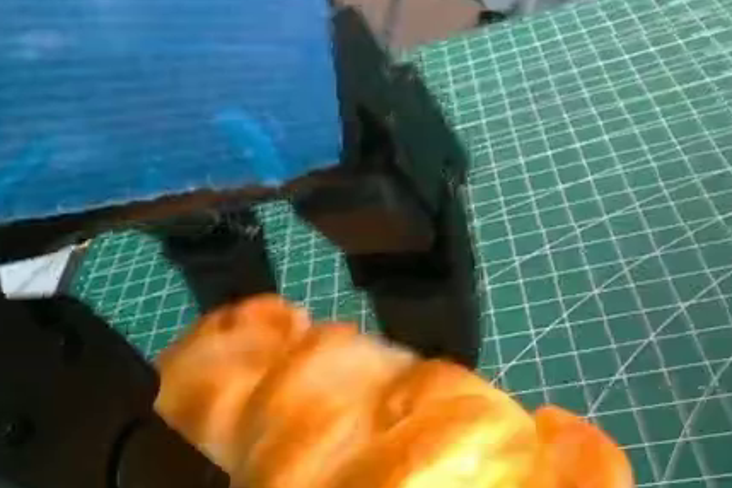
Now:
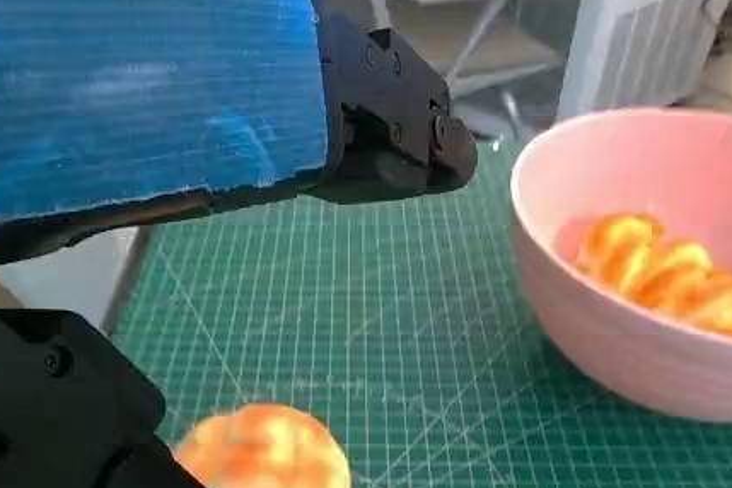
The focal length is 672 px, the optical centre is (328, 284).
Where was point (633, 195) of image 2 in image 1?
out of view
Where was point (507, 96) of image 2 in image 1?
out of view
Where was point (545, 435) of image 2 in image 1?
out of view
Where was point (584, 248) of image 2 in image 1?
out of view
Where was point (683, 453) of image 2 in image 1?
out of view
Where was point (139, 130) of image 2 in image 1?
on the gripper
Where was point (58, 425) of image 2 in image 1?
on the gripper
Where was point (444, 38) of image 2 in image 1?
out of view
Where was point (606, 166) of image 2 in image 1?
out of view
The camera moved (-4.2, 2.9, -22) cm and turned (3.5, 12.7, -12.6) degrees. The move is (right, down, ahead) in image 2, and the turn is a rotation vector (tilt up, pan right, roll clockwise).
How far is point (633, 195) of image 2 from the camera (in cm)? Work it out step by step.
Same point in image 1: out of view, so can't triangulate
Estimated depth ≈ 38.4 cm
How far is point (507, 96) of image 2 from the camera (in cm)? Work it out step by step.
Same point in image 1: out of view, so can't triangulate
Estimated depth ≈ 132.8 cm
